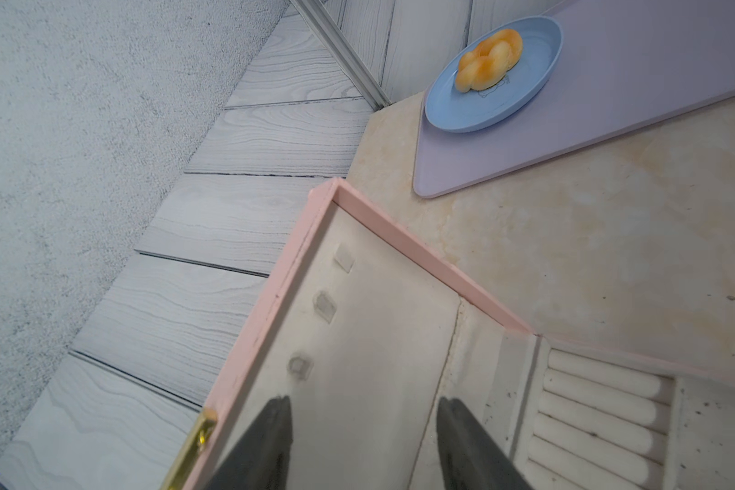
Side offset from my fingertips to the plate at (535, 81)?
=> Right 23.5 centimeters.
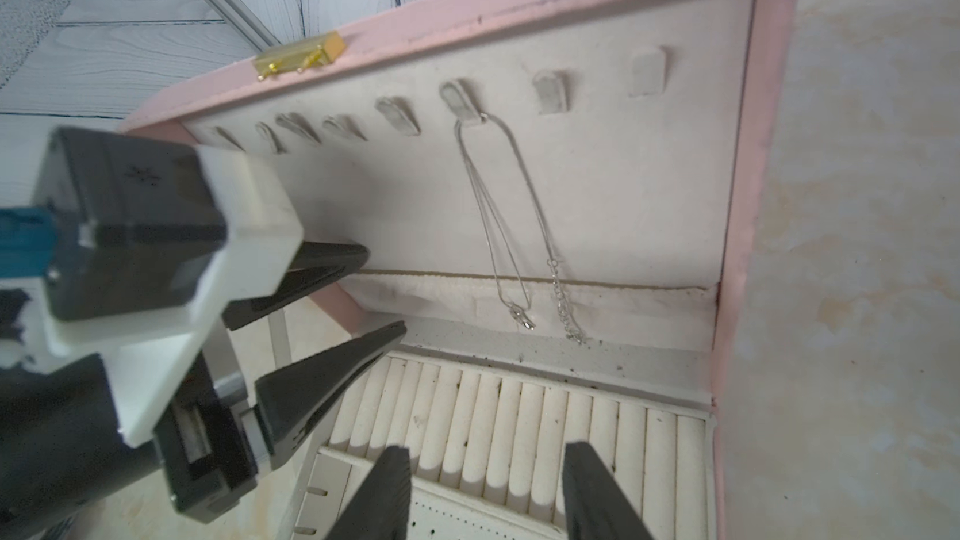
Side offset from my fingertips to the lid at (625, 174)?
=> Right 4.3 centimeters.
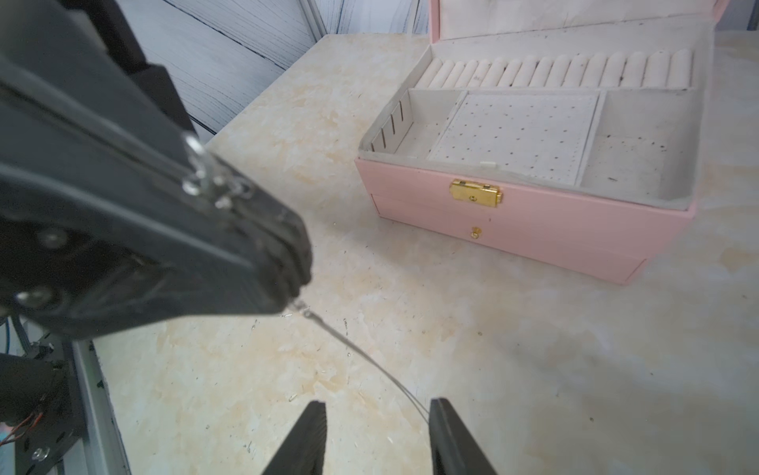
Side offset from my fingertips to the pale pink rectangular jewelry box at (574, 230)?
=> Right 12.9 centimeters.
